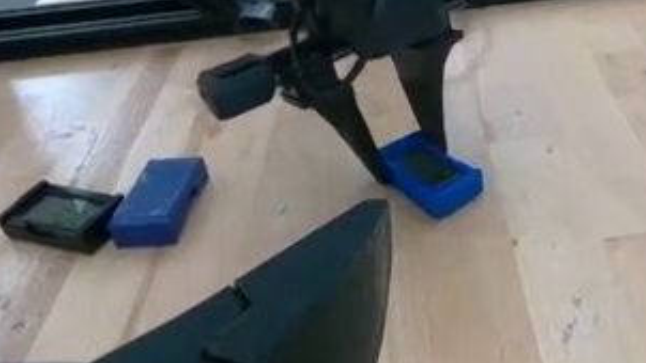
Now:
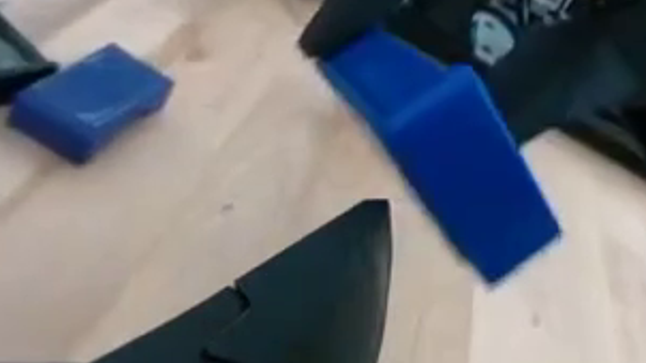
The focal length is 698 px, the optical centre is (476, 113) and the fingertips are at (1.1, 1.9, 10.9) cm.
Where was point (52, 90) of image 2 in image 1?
[125, 211]
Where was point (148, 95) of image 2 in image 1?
[188, 176]
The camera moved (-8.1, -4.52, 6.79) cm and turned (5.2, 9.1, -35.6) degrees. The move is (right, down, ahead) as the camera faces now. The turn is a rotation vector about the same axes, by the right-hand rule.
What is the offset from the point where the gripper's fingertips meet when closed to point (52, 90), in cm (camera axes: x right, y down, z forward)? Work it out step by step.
In image 1: (125, 211)
Lens distortion: small
Without the rotation = (125, 211) rotated by (-5.2, -9.1, 35.6) degrees = (-32, 2)
Shift in y = 2 - 90 = -88 px
Pixels from centre = 2 - 113 = -111 px
Depth = (focal length * move down - pixels from centre * move ahead) / shift = (698 * (-4.52) - (-111) * 6.79) / (-88) = (-3154.96 - (-753.69)) / (-88) = -2401.27 / (-88) = 27.3 cm
Right of the camera = (x - centre x) * depth / focal length = (52 - 476) * 27.3 / 698 = -16.6 cm
Down from the camera = (y - centre y) * depth / focal length = (90 - 113) * 27.3 / 698 = -0.9 cm
Offset = (right, down, depth) - fingertips = (-16.6, -0.9, 27.3) - (1.1, 1.9, 10.9) = (-17.7, -2.8, 16.4) cm
Between the fingers? no
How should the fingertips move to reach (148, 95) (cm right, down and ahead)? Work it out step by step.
In image 1: (188, 176)
Lens distortion: small
Without the rotation = (188, 176) rotated by (-5.2, -9.1, 35.6) degrees = (54, 13)
Shift in x = 54 - 148 = -94 px
Pixels from centre = 54 - 476 = -422 px
Depth = (focal length * move right - pixels from centre * move ahead) / shift = (698 * (-8.1) - (-422) * 6.79) / (-94) = (-5653.8 - (-2865.38)) / (-94) = -2788.42 / (-94) = 29.7 cm
Right of the camera = (x - centre x) * depth / focal length = (148 - 476) * 29.7 / 698 = -14.0 cm
Down from the camera = (y - centre y) * depth / focal length = (95 - 113) * 29.7 / 698 = -0.8 cm
Offset = (right, down, depth) - fingertips = (-14.0, -0.8, 29.7) - (1.1, 1.9, 10.9) = (-15.1, -2.7, 18.8) cm
Between the fingers? no
